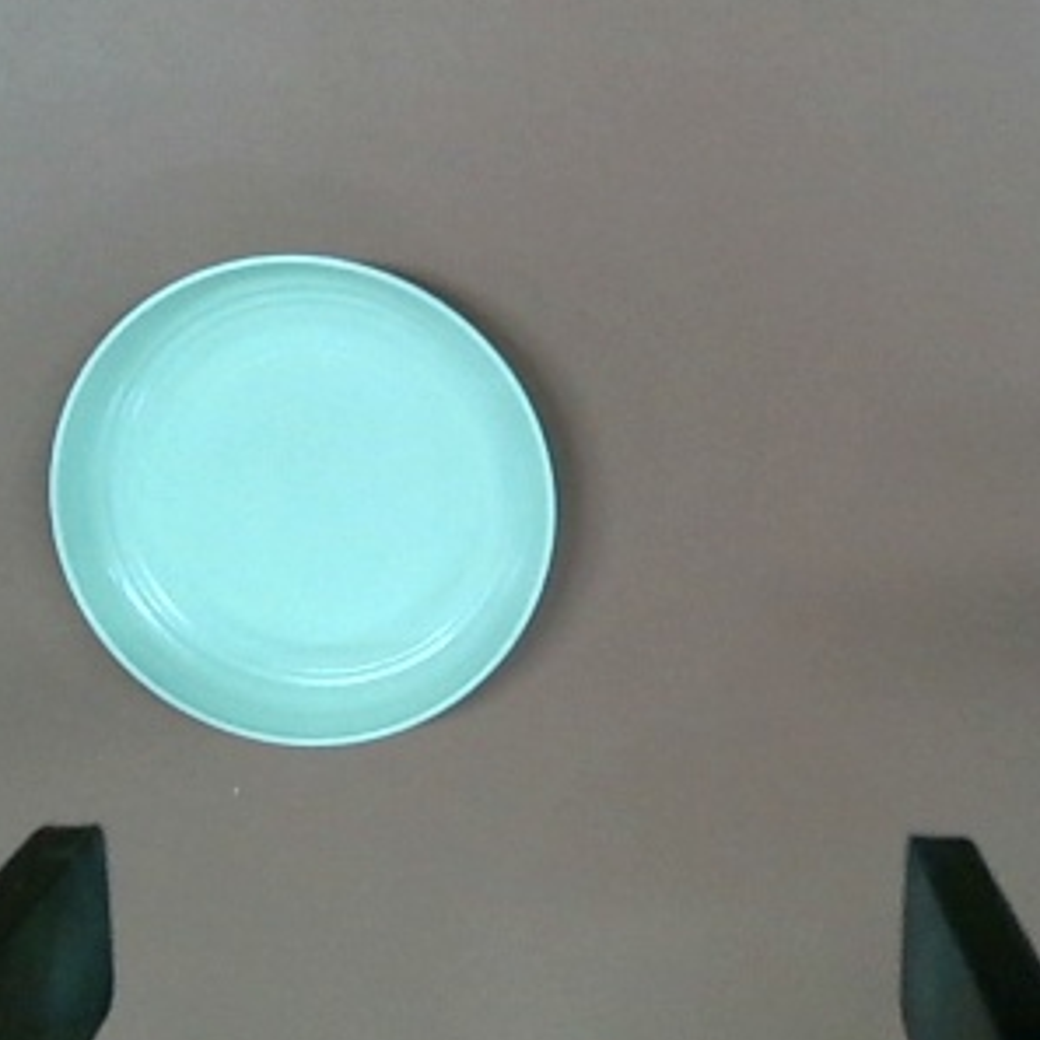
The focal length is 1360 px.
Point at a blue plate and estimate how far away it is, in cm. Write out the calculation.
Location: (299, 491)
Endpoints: (123, 321), (482, 680)
Apparent size = sqrt((482 - 123)**2 + (680 - 321)**2) = 508 px
Real size ~ 19.9 cm
Depth = focal length * real size / apparent size = 1360 * 19.9 / 508 = 53.3 cm
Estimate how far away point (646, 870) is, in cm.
58.0
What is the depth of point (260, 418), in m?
0.544
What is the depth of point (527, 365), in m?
0.542
